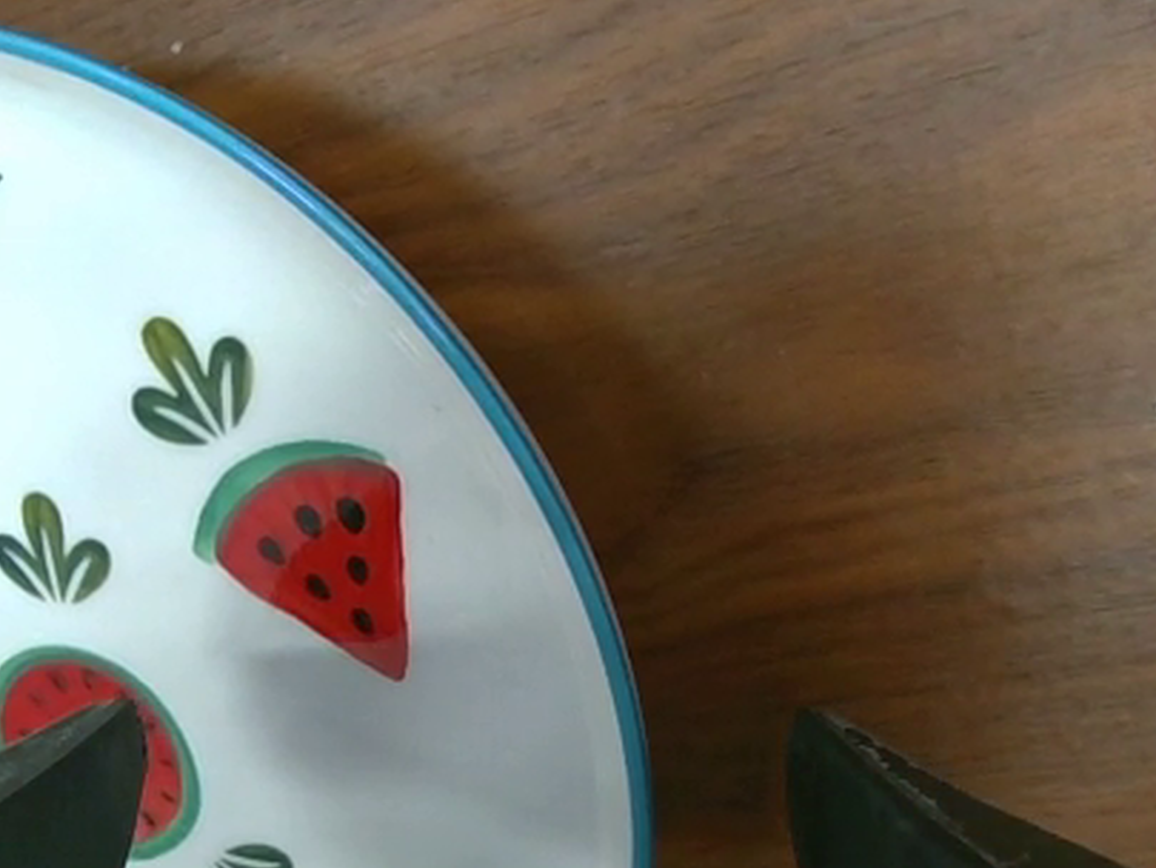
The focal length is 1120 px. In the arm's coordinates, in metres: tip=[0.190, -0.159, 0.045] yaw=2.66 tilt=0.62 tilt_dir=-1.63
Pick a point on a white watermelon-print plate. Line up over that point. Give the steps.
White watermelon-print plate: pixel (9, 404)
Going straight down, the gripper lands at: (484, 705)
Gap right in the image ≈ -0.073 m
Gap up in the image ≈ 0.040 m
Image right, in the arm's axes = (cos(yaw), sin(yaw)) = (cos(2.66), sin(2.66)) = (-0.886, 0.463)
Image up, in the arm's axes = (-sin(yaw), cos(yaw)) = (-0.463, -0.886)
Move = gap right × image right + gap up × image up = -0.073 × (-0.886, 0.463) + 0.040 × (-0.463, -0.886) = (0.046, -0.069) m
New position = tip + move = (0.190, -0.159) + (0.046, -0.069) = (0.236, -0.228) m
Length of the move = √(0.046² + (-0.069)²) = 0.083 m
Lined up before moving (within 0.02 m)? 0.083 ≥ 0.02, so no
